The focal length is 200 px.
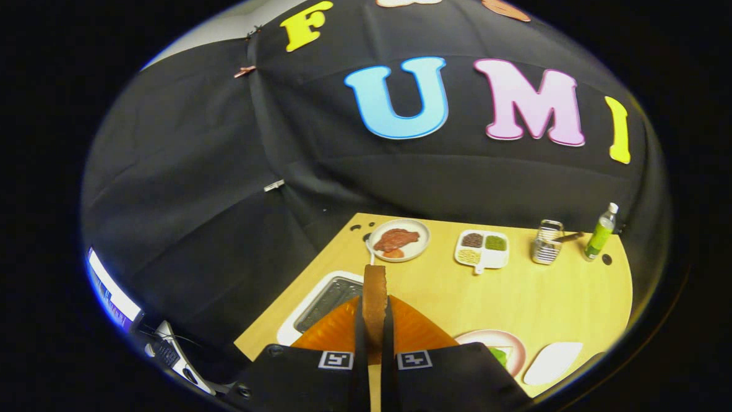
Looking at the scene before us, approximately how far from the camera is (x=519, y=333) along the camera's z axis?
24.4 centimetres

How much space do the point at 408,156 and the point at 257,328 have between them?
2.605 feet

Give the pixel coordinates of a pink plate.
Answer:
(513, 345)

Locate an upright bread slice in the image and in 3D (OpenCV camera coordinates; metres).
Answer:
[374,296], at (0.005, 0.068, 0.121)

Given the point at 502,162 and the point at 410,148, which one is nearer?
the point at 502,162

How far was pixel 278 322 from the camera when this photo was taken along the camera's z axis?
0.430 m

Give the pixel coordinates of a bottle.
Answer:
(600, 232)

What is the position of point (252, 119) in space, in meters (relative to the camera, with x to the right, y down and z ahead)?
(-0.585, -0.519, 0.835)

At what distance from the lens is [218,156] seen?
713mm

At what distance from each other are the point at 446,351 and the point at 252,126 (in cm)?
112.8

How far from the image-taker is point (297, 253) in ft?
3.417

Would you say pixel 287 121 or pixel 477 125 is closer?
pixel 477 125

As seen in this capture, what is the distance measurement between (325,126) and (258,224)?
1.954 ft

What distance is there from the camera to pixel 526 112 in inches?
15.06

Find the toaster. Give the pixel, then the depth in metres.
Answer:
(323, 302), 0.315 metres

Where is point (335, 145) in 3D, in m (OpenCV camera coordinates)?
(-0.128, -0.287, 0.793)

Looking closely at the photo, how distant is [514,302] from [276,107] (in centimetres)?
121.1

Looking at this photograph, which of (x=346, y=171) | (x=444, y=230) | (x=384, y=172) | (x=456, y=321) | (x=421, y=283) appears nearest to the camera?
(x=456, y=321)

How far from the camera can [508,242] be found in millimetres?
486

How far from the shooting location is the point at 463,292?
40.6 cm

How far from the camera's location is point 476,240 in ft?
1.764
